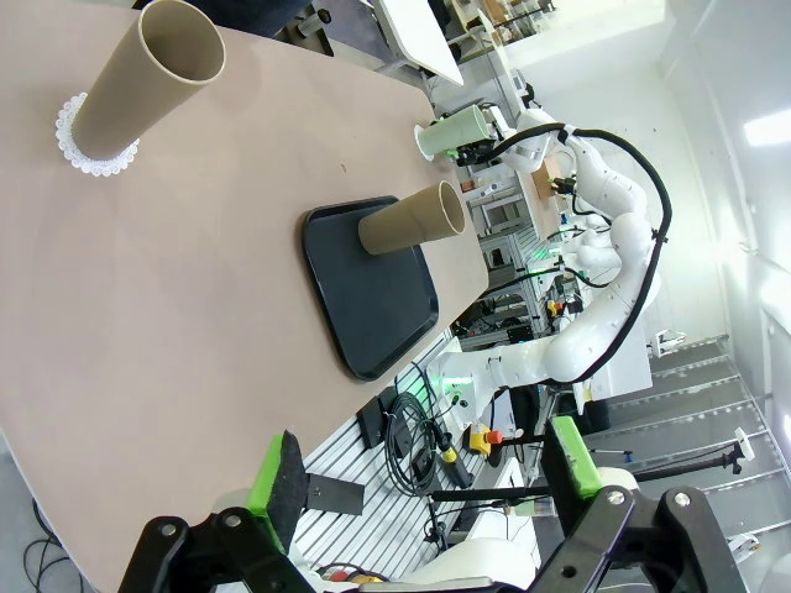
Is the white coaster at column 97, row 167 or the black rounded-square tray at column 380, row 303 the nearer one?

The white coaster.

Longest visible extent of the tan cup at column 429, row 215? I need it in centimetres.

17.4 centimetres.

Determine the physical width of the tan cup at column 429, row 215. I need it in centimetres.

7.2 centimetres.

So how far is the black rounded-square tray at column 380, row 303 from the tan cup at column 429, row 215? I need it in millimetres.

174 millimetres.

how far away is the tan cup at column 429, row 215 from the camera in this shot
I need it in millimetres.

644 millimetres.

